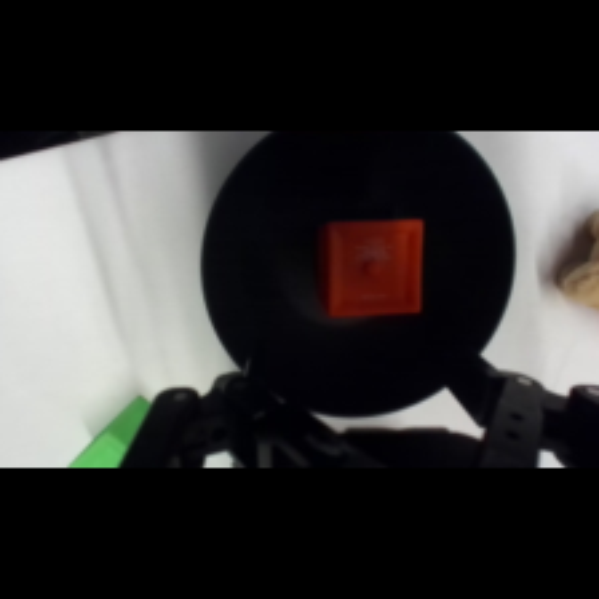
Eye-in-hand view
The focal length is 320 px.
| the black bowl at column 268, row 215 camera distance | 22.1 cm |
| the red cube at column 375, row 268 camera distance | 18.9 cm |
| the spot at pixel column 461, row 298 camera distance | 20.7 cm |
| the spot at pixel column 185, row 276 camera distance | 23.6 cm |
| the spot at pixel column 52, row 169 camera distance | 21.9 cm |
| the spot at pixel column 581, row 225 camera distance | 24.2 cm |
